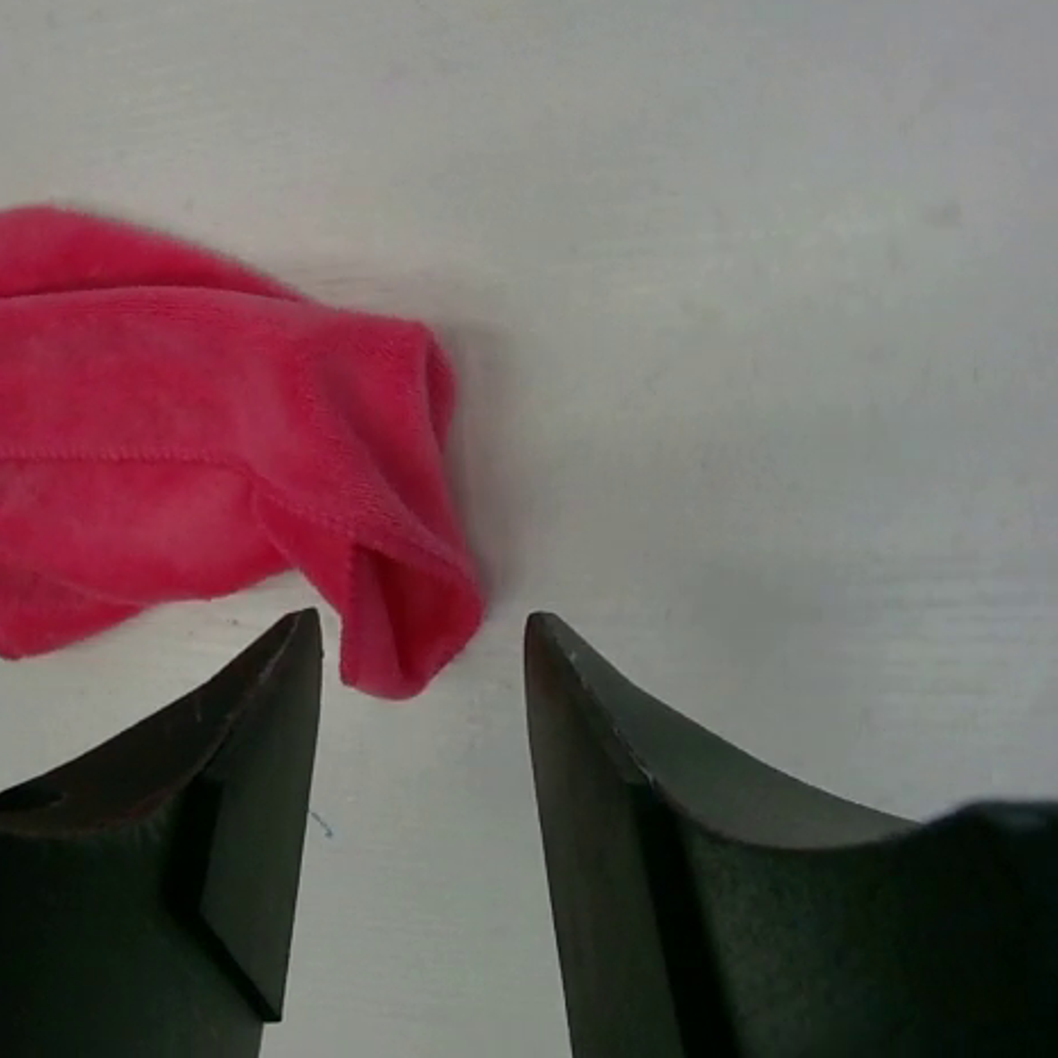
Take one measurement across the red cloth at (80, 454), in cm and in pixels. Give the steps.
Physical size ≈ 14.2 cm
Opposite edges: (61, 644), (105, 221)
Apparent size = √((105 − 61)² + (644 − 221)²) = 425 px
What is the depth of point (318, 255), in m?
0.260
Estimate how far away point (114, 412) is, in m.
0.270
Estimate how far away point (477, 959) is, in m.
0.282
